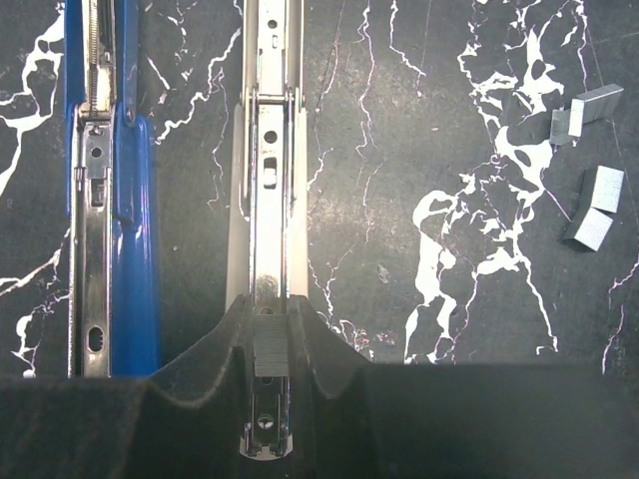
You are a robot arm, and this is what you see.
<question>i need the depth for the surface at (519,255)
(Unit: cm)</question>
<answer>20.5 cm</answer>
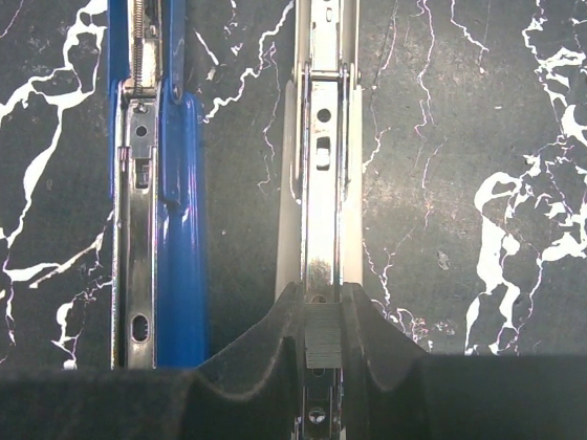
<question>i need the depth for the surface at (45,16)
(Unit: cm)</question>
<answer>20.4 cm</answer>
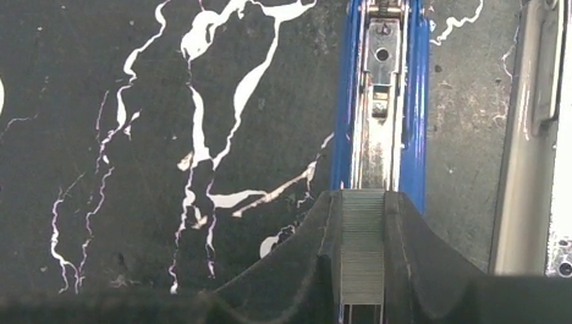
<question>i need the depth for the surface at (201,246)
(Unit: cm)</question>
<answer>20.9 cm</answer>
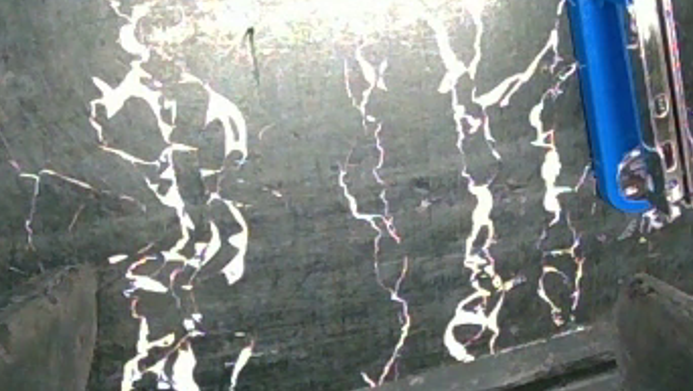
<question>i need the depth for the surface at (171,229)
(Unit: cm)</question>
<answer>32.7 cm</answer>
